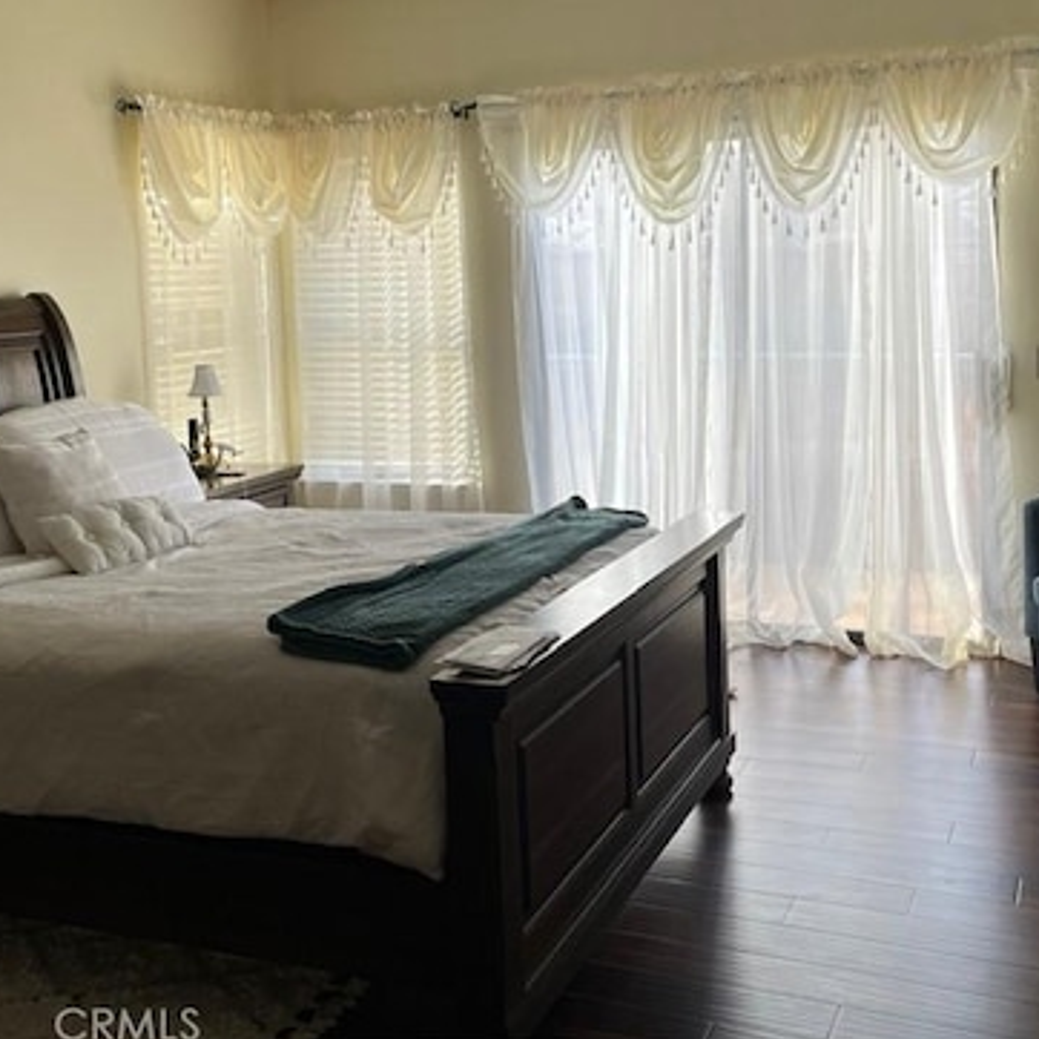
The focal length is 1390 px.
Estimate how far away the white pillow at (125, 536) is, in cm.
362.7
